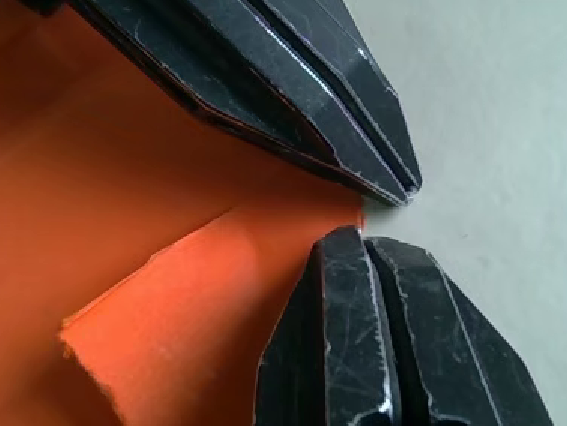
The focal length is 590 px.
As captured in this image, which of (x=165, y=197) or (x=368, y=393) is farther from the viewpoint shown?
(x=165, y=197)

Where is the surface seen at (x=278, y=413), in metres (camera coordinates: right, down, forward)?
(0.000, 0.021, 0.063)

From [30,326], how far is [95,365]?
0.017 m

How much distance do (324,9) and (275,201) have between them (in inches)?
1.44

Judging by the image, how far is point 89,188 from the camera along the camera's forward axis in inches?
4.62

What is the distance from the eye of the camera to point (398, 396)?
0.063 meters

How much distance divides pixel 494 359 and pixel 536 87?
7.3 centimetres

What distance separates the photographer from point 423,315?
0.070 m

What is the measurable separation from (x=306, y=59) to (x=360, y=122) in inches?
0.57

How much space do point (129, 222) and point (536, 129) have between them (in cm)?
8.2

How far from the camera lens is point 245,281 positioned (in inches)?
4.00

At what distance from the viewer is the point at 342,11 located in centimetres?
10.0

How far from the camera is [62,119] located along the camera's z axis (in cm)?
12.2

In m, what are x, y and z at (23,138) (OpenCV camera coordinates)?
(-0.053, -0.015, 0.122)

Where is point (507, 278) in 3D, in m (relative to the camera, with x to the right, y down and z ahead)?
(0.038, 0.011, 0.098)

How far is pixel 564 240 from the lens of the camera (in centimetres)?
10.2

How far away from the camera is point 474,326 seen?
7.0 cm

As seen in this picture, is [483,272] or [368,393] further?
[483,272]

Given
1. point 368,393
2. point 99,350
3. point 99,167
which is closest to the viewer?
point 368,393

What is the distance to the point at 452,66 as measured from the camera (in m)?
0.123

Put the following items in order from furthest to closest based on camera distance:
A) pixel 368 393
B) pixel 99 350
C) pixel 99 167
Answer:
pixel 99 167 > pixel 99 350 > pixel 368 393

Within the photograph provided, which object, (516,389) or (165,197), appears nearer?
(516,389)

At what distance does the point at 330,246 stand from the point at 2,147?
76mm
